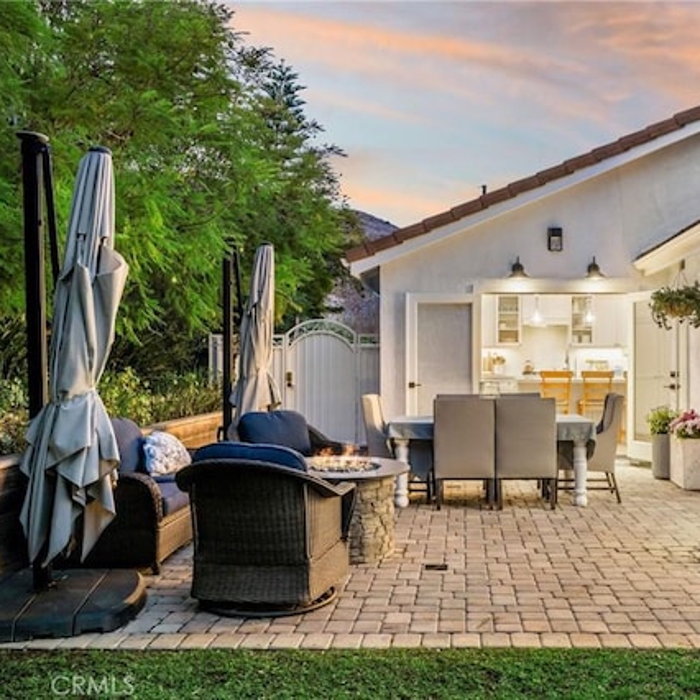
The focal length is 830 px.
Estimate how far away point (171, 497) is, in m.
5.672
